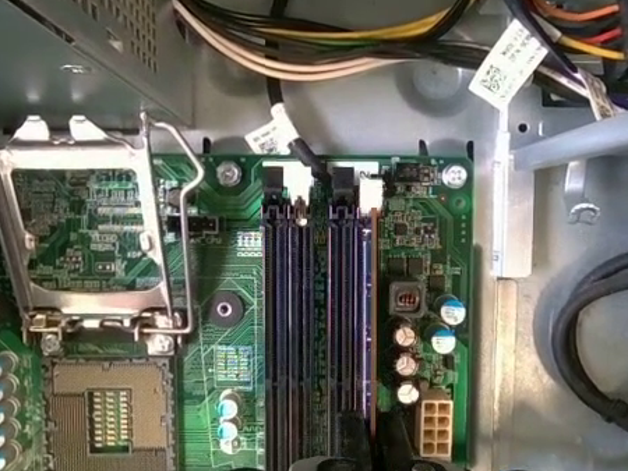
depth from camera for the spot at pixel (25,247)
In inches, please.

6.6 inches.

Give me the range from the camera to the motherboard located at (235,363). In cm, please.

18.0 centimetres.

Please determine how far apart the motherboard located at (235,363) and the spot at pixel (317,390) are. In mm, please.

29 millimetres.

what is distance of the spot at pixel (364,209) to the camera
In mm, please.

165 millimetres.

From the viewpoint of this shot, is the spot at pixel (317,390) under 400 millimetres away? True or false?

True.

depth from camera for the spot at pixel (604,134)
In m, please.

0.120 metres.

